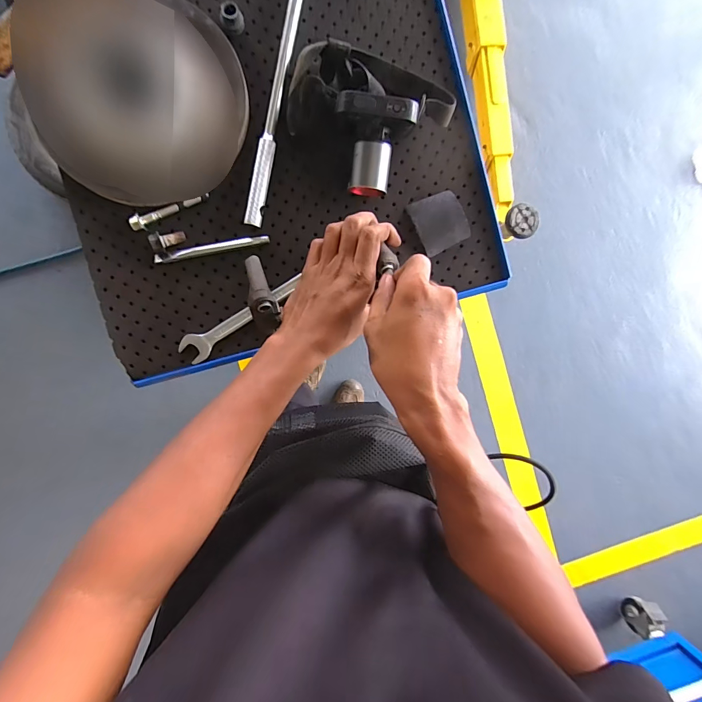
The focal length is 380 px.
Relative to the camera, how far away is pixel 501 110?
1303 millimetres

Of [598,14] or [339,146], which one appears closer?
[339,146]

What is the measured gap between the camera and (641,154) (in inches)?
58.16

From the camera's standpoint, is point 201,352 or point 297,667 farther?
point 201,352

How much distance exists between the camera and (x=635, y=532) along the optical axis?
167.7 centimetres

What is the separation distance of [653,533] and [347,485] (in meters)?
1.98

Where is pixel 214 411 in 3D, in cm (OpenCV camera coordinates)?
(-12.4, 5.5, 34.3)

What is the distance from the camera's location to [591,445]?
5.486 ft

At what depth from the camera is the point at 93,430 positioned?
2079mm

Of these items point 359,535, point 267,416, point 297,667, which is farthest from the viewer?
point 267,416

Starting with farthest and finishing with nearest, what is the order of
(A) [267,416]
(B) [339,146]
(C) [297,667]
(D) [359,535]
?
1. (B) [339,146]
2. (A) [267,416]
3. (D) [359,535]
4. (C) [297,667]

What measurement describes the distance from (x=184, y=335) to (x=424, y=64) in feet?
1.41

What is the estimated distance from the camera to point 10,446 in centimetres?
184.2

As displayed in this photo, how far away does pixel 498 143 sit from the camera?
4.320ft

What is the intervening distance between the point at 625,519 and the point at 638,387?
0.60 meters

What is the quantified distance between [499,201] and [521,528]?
1299mm

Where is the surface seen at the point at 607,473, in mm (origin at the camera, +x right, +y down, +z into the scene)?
(1141, 546, 1679)

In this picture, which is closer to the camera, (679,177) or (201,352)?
(201,352)

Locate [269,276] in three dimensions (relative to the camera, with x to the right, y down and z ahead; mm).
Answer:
(-95, -87, 445)

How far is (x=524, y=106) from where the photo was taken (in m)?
1.50

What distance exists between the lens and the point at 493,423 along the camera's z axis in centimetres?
150.7

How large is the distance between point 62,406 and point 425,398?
229.0 centimetres

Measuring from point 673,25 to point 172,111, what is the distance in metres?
1.96
